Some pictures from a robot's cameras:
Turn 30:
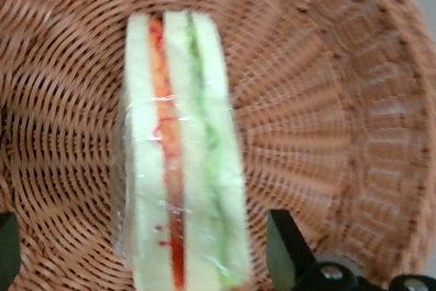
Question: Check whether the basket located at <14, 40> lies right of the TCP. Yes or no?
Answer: No.

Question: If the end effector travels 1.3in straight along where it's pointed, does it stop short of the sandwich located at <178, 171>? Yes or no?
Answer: No.

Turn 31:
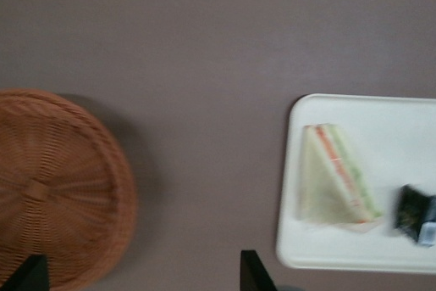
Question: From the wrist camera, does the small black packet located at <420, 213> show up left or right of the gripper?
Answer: For the small black packet located at <420, 213>, it's right.

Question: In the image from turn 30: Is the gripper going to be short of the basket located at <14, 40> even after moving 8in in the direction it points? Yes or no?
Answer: No.

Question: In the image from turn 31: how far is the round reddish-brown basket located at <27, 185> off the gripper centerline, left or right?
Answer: 8.9in to the left to line up with the round reddish-brown basket located at <27, 185>.

